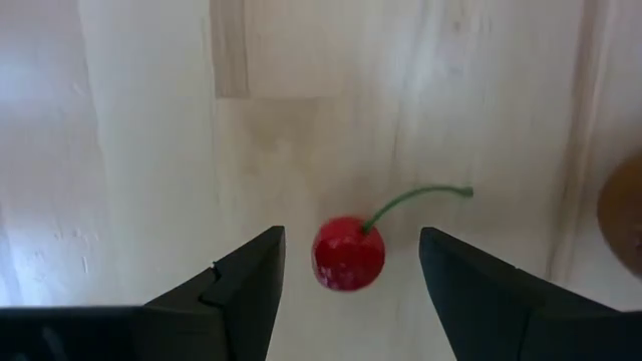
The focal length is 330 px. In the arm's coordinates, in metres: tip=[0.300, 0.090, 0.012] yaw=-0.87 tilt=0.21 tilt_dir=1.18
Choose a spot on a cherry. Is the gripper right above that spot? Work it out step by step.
Cherry: pixel (348, 253)
Where the gripper would land: (354, 226)
Offset right in the image ≈ -0.002 m
Offset up in the image ≈ -0.009 m
Image right, in the arm's axes = (cos(yaw), sin(yaw)) = (cos(-0.87), sin(-0.87)) = (0.645, -0.764)
Image up, in the arm's axes = (-sin(yaw), cos(yaw)) = (0.764, 0.645)
Move = offset right · image right + offset up · image up = -0.002 · (0.645, -0.764) + (-0.009) · (0.764, 0.645) = (-0.008, -0.004) m
Target = tip + move = (0.300, 0.090) + (-0.008, -0.004) = (0.292, 0.086) m
Length of the move = √((-0.008)² + (-0.004)²) = 0.009 m
Lined up (within 0.02 m)? 0.009 < 0.02, so yes
